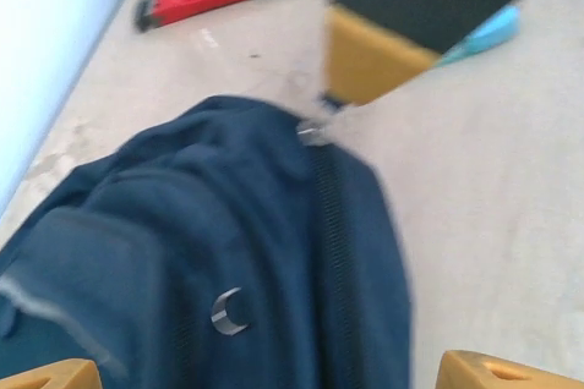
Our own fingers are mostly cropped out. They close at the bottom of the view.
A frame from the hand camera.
How far is the blue fabric at x=241, y=314 laterally from where the fingertips are? Roughly is fine. Write numbers in words.

left eight millimetres

What is the depth gap between the gripper fingertips and the blue fabric at x=241, y=314, along the approach direction only? Roughly is fine. Write numbers in words.

sixty-eight millimetres

